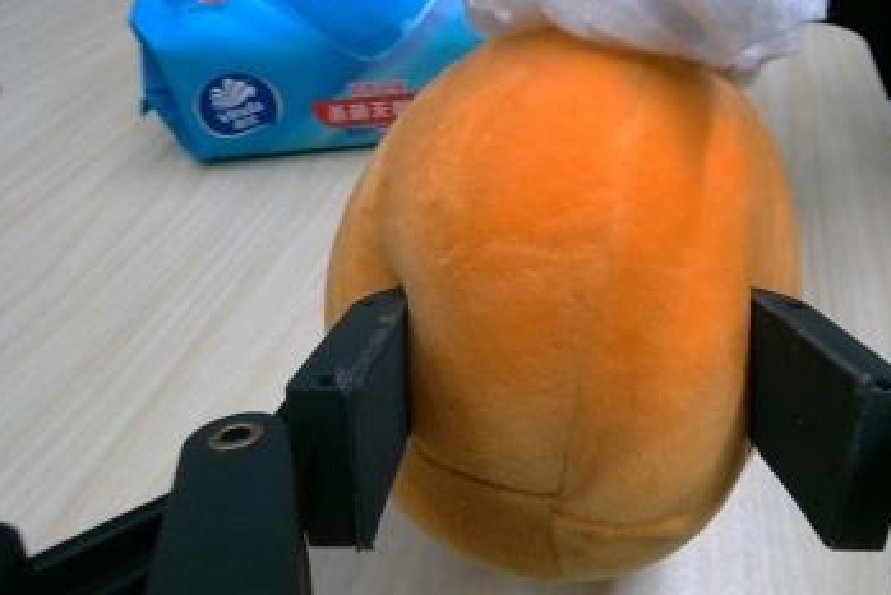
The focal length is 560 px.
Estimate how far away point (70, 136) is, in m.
0.28
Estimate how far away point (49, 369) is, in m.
0.19
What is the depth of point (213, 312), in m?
0.21
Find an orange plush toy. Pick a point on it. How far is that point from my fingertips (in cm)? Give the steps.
Where the fingertips would meet: at (573, 325), depth ≈ 11.4 cm
Orange plush toy: at (573, 315), depth ≈ 7.7 cm
Forward = object depth − fingertip depth = 7.7 − 11.4 = -3.7 cm
Right of the fingertips ≈ -0.3 cm
Down from the fingertips ≈ -0.4 cm
Distance = √(forward² + right² + down²) = √((-3.7)² + (-0.3)² + (-0.4)²) = 3.7 cm
